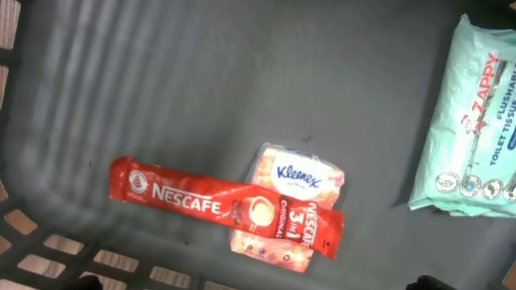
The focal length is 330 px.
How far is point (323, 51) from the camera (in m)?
0.207
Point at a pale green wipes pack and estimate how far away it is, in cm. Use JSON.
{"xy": [511, 67], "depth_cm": 18.6}
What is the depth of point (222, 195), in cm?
19.9
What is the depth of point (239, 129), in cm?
21.5
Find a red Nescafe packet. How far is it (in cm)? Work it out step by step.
Position in the image: (243, 206)
Endpoints: (110, 171), (340, 235)
Size in the image = sqrt((340 - 110)**2 + (235 - 171)**2) = 239 px
Real size ~ 15.2 cm
Distance from the camera = focal length * real size / size in the image = 330 * 15.2 / 239 = 21.0 cm
